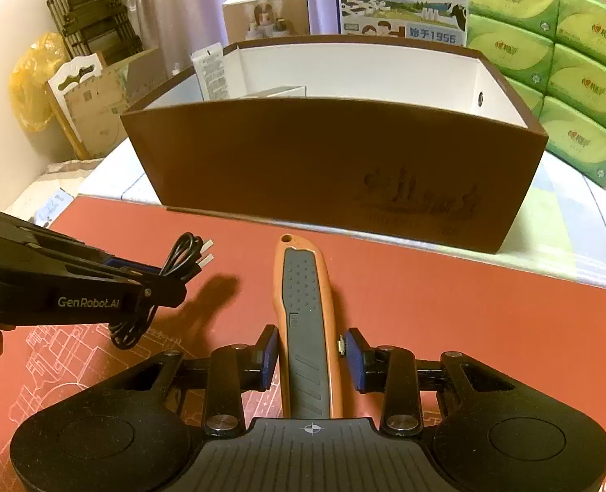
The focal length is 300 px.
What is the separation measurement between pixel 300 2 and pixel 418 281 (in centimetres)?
42.5

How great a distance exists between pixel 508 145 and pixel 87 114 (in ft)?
4.48

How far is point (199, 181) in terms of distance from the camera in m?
0.27

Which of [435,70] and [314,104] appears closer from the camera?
[314,104]

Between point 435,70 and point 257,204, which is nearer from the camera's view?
point 257,204

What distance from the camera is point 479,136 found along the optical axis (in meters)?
0.16

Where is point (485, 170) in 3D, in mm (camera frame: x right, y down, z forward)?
(119, -51, 172)

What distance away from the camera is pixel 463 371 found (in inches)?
2.86

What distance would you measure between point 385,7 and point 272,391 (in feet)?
1.75

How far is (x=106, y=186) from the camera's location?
1.209 ft

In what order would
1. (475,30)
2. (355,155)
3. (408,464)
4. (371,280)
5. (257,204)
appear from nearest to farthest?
(408,464) → (355,155) → (371,280) → (257,204) → (475,30)

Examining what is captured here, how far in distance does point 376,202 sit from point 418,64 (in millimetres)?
246

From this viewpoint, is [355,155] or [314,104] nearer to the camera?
[314,104]

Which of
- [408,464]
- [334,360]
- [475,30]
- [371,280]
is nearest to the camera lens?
[408,464]

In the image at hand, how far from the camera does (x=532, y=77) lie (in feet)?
0.91

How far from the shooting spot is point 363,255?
24.4 centimetres

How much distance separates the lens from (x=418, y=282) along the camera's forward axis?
221mm

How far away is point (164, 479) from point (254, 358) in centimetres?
6.1

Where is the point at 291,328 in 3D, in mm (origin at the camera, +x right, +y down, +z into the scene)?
(-5, 38, 137)

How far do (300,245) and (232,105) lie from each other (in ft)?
0.36

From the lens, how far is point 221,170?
0.812ft

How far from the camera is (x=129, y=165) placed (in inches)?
15.46

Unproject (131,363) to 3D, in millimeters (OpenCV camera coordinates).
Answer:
(-132, 88, 196)
